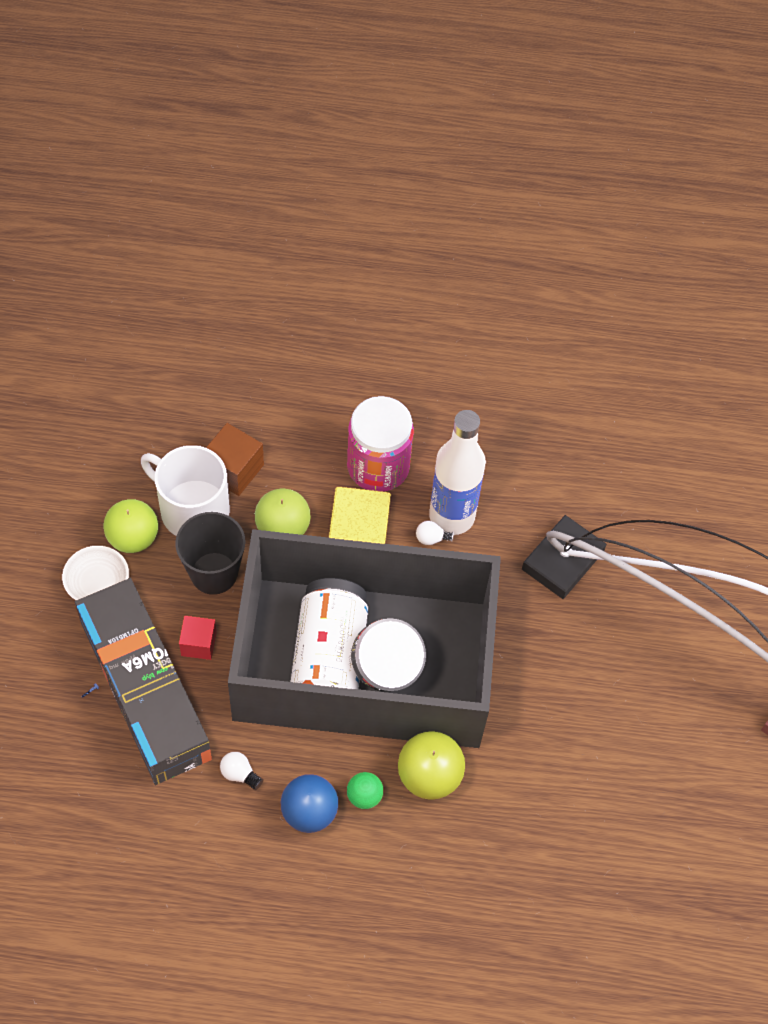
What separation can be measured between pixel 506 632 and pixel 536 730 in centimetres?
13.3

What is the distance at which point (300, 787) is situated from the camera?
1.84 metres

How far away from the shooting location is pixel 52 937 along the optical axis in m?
1.81

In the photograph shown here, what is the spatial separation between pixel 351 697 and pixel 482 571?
0.777 feet

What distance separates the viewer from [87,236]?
7.488 feet

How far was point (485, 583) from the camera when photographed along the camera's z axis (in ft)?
6.48

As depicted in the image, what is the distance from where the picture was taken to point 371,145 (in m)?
2.38

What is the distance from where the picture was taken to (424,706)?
1.84 meters

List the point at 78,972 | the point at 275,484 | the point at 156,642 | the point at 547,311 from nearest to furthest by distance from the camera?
the point at 78,972
the point at 156,642
the point at 275,484
the point at 547,311

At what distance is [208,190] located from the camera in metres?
2.33

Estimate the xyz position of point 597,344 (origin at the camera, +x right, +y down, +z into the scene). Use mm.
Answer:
(296, -232, 2228)

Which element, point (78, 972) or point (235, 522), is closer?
point (78, 972)

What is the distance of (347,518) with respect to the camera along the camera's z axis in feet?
6.71

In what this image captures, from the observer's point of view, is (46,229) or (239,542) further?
(46,229)

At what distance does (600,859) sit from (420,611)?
376 mm

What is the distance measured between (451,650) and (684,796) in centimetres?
33.1

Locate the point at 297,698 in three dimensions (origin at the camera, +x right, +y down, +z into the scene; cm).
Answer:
(-10.0, 21.5, 185.8)
